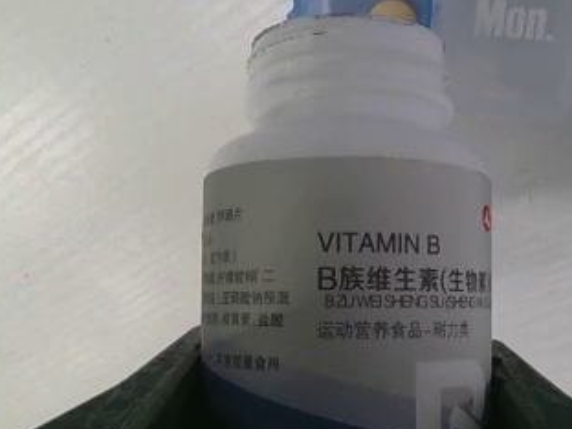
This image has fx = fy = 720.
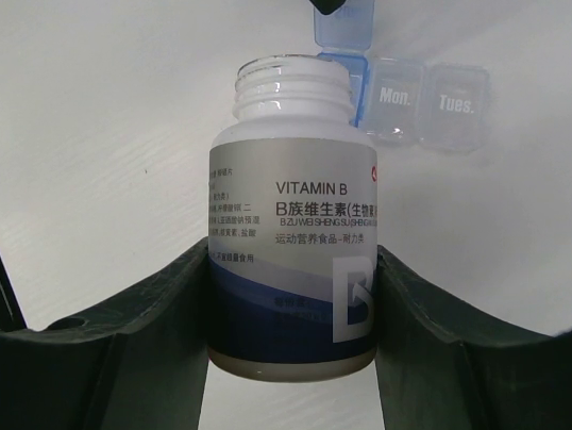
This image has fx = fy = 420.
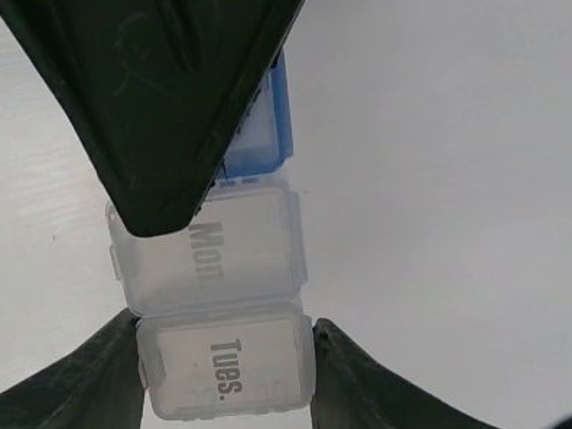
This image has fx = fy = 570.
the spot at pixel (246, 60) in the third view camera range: 9.1 cm
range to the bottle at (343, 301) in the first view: 10.1 cm
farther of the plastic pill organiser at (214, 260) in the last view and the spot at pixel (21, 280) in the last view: the spot at pixel (21, 280) in the last view
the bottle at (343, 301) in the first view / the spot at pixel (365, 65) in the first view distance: 3.8 cm
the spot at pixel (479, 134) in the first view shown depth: 16.6 cm
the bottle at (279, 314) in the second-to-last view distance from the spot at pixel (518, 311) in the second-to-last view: 15.8 cm
